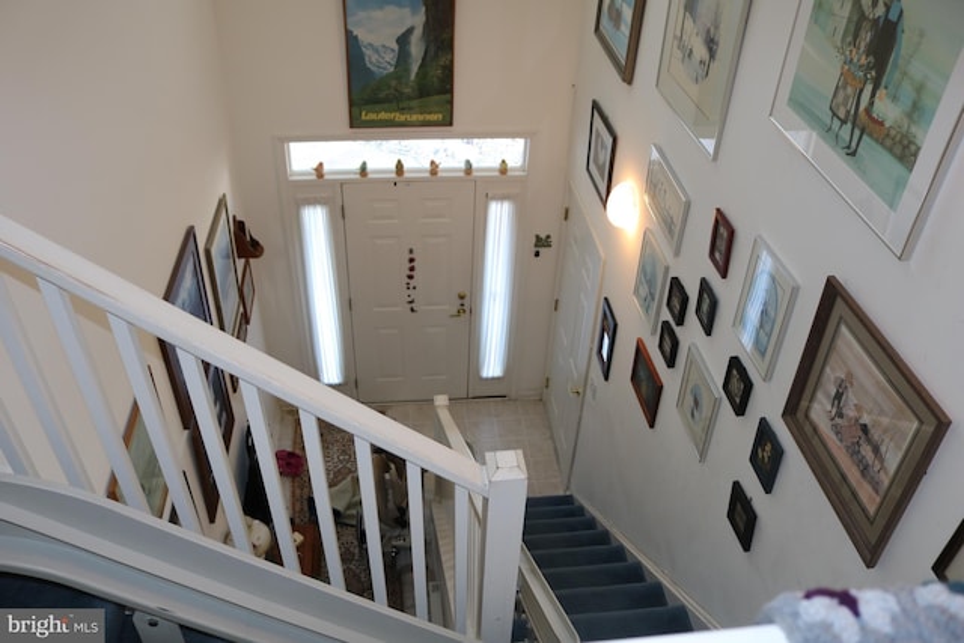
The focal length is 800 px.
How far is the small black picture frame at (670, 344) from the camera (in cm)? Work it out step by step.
Edges: (671, 323), (666, 366)
Real span ~ 18.6 cm
Span in pixels = sqrt((671 - 666)**2 + (366 - 323)**2) = 43 px
Distance from the camera = focal length * real span / span in pixels = 800 * 18.6 / 43 = 346.0 cm
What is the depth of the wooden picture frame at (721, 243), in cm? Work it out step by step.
Edges: (717, 207), (725, 279)
Real span ~ 25.9 cm
Span in pixels = sqrt((725 - 717)**2 + (279 - 207)**2) = 72 px
Distance from the camera = focal length * real span / span in pixels = 800 * 25.9 / 72 = 287.8 cm
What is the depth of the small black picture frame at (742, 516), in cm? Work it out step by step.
Edges: (735, 480), (747, 552)
Real span ~ 25.2 cm
Span in pixels = sqrt((747 - 735)**2 + (552 - 480)**2) = 73 px
Distance from the camera = focal length * real span / span in pixels = 800 * 25.2 / 73 = 276.2 cm
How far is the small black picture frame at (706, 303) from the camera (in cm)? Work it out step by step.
Edges: (701, 277), (709, 336)
Real span ~ 22.5 cm
Span in pixels = sqrt((709 - 701)**2 + (336 - 277)**2) = 60 px
Distance from the camera = focal length * real span / span in pixels = 800 * 22.5 / 60 = 300.0 cm
